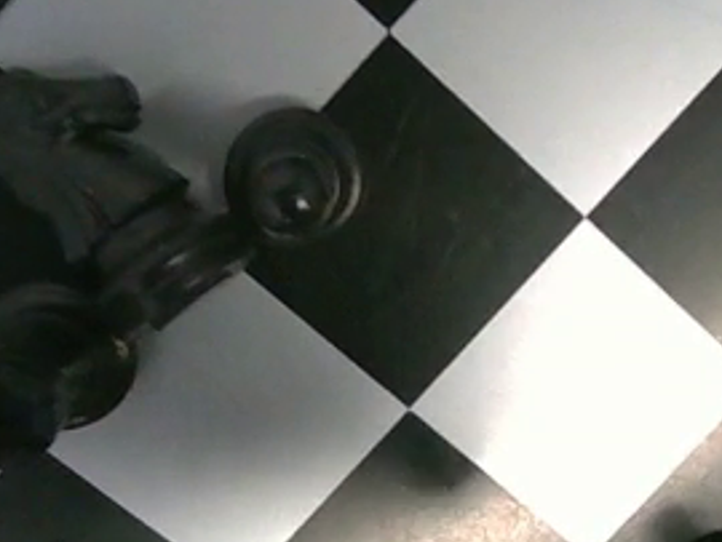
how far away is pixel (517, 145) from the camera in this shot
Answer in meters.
0.122 m from the camera.
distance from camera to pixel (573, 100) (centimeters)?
Roughly 12.2 cm from the viewpoint.
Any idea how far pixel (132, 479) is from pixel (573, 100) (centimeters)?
It's about 6.9 cm.
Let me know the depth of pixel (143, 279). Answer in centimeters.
10.8 cm.
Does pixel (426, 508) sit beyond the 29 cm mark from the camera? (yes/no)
No
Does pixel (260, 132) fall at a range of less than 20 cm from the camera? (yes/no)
Yes
